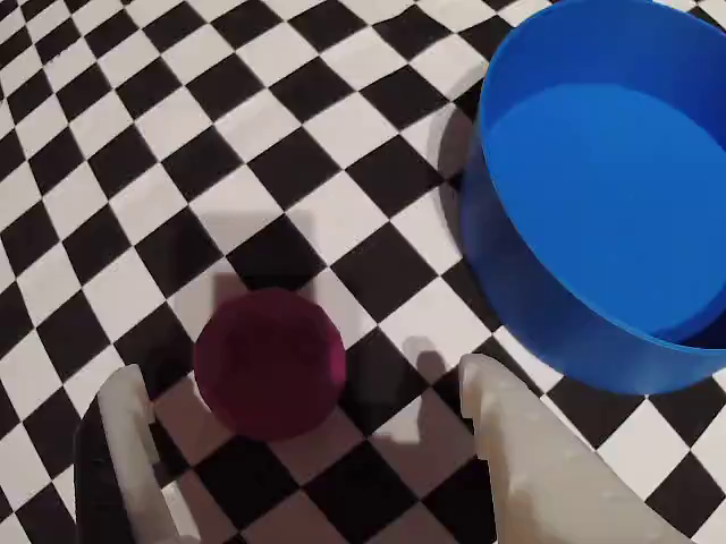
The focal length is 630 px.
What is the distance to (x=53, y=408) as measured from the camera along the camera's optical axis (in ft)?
0.468

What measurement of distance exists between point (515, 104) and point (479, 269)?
2.26 inches

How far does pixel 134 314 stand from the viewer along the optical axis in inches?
6.06

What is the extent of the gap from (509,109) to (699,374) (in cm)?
9.5

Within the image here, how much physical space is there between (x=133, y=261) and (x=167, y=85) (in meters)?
0.063

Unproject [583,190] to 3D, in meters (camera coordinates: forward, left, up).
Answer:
(0.171, -0.050, 0.022)

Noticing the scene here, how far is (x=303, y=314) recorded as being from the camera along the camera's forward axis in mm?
129

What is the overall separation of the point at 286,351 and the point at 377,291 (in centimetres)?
4.0

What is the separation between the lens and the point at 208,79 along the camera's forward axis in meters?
0.183

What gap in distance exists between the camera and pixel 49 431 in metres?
0.140

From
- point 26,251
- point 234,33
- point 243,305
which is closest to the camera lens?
point 243,305

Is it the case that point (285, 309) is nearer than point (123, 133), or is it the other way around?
point (285, 309)

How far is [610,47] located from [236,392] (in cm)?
14.0

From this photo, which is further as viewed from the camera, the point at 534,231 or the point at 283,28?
the point at 283,28

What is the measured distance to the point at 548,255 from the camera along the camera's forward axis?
0.162 m

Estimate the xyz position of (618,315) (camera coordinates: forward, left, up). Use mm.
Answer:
(157, -56, -13)

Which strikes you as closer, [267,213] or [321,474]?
[321,474]

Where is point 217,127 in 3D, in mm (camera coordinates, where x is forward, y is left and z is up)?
(176, 57, 42)

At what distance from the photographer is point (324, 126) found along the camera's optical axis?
0.176 meters

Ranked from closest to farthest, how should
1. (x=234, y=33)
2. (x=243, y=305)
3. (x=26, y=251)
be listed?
(x=243, y=305), (x=26, y=251), (x=234, y=33)

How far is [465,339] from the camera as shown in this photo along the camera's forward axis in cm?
15.4

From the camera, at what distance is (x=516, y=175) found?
17.1cm

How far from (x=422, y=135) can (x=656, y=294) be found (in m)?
0.080
